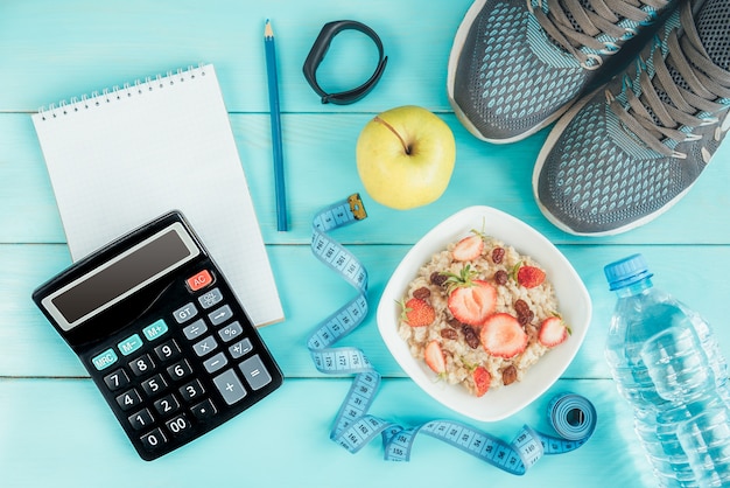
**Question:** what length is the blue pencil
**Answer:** 17.4 cm

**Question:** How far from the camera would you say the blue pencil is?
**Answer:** 76.6 cm

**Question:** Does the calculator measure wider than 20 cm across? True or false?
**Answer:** False

